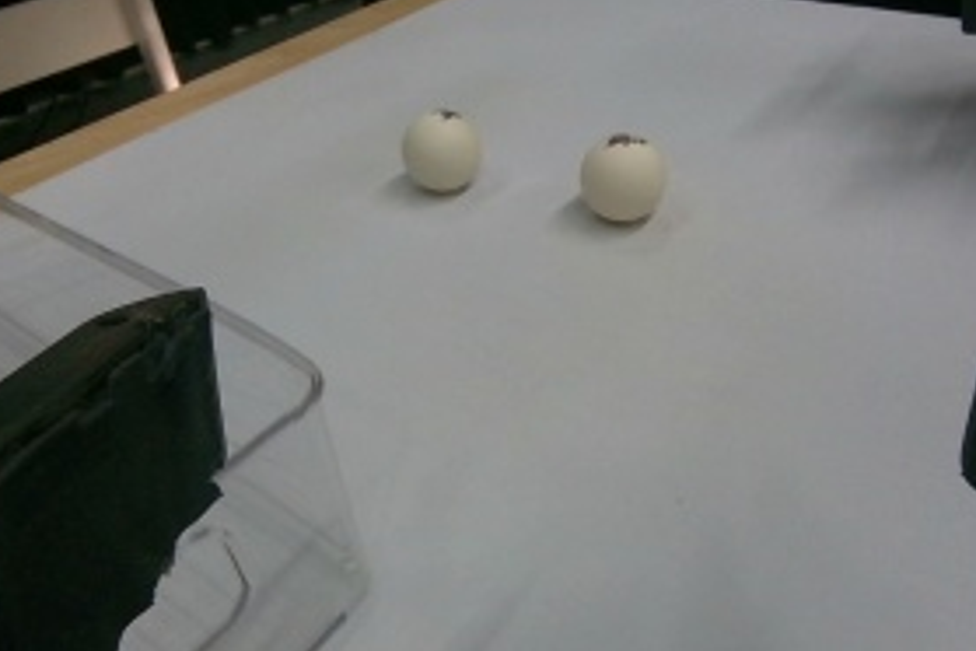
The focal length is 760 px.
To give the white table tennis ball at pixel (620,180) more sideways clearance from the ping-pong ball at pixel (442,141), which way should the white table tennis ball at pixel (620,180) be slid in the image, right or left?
Right.
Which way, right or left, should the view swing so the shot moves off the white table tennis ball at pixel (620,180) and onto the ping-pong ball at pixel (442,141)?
Left.
